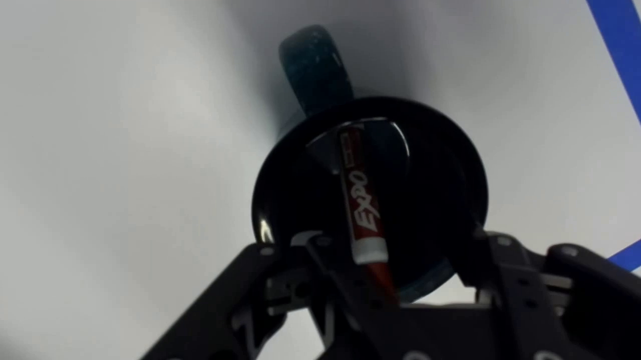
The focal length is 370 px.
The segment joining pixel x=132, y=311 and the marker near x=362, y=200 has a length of 206 mm.
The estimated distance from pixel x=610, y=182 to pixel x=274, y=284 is 264 mm.
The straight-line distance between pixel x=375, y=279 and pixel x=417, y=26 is 173 mm.
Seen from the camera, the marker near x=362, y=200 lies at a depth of 181 mm.
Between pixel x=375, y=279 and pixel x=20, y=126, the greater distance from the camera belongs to pixel x=20, y=126.
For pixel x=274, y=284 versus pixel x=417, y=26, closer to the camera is pixel x=274, y=284.
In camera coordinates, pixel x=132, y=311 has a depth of 274 mm.
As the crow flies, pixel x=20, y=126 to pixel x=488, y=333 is 272 mm.
